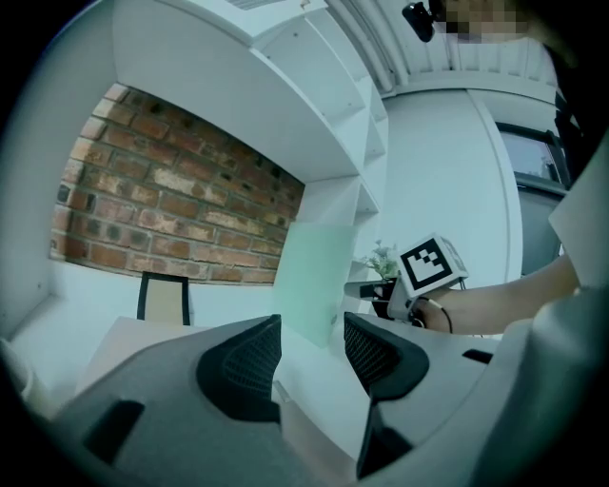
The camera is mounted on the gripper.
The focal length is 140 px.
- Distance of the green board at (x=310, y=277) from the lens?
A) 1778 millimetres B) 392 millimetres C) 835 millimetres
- B)
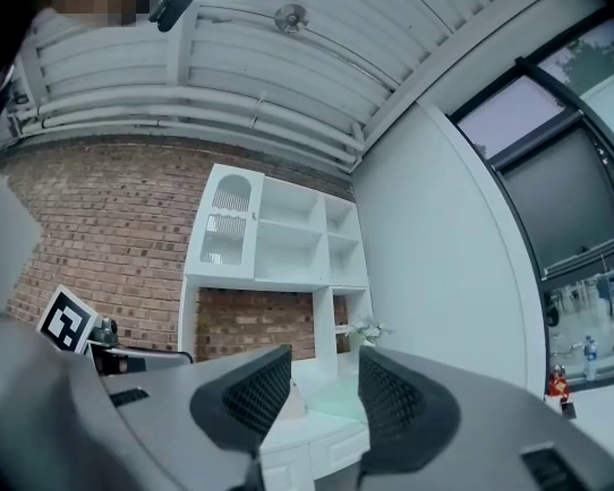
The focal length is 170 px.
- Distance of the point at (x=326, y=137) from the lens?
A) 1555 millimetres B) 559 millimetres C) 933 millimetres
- A)
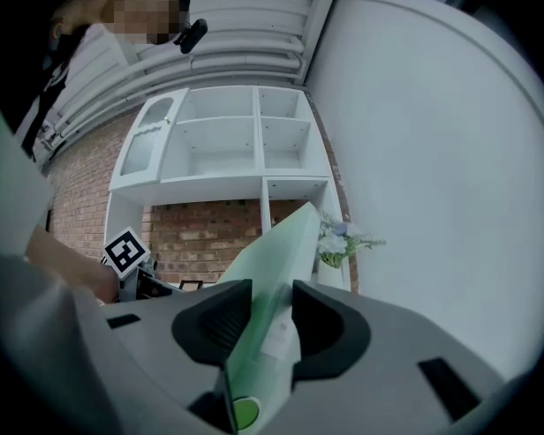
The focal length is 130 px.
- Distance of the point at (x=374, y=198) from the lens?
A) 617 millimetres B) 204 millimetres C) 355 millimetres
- A)
